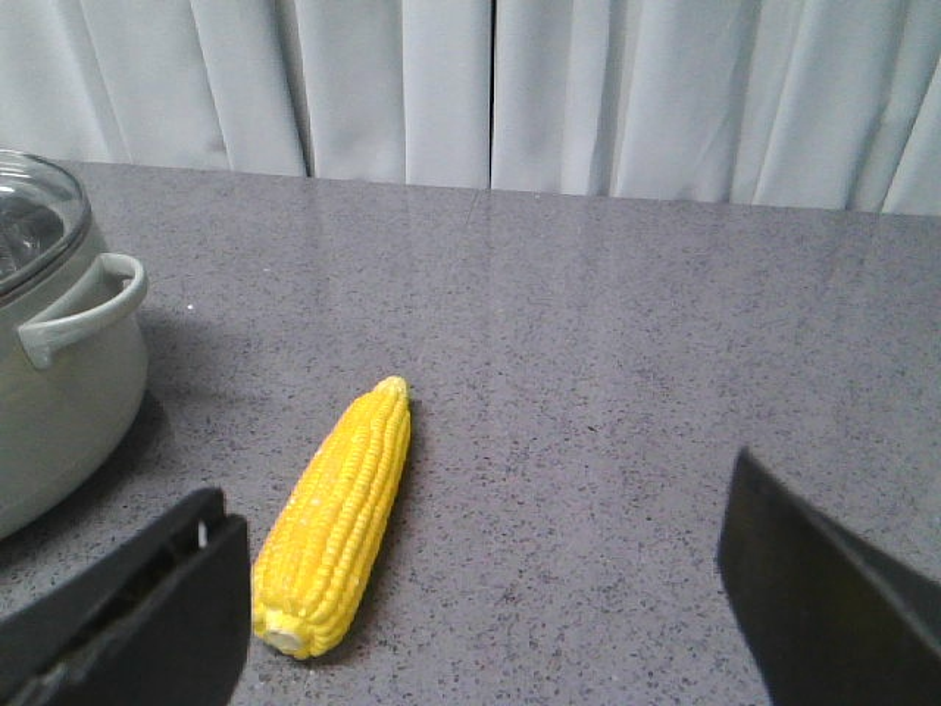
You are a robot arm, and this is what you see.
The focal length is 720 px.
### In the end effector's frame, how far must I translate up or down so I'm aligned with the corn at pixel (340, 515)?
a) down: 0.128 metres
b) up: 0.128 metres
a)

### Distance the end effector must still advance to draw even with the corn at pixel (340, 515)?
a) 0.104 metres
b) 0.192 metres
b)

